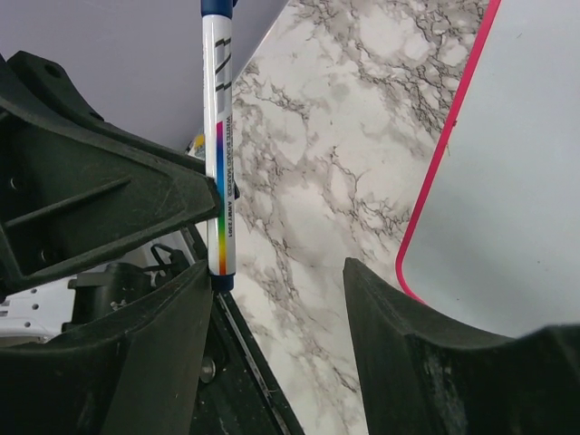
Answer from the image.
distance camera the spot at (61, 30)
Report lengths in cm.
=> 45.5 centimetres
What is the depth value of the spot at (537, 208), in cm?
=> 19.3 centimetres
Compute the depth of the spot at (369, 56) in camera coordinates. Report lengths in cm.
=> 40.0 centimetres
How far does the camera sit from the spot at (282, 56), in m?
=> 0.499 metres
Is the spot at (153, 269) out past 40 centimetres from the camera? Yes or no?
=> yes
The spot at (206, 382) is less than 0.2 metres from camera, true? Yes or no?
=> no
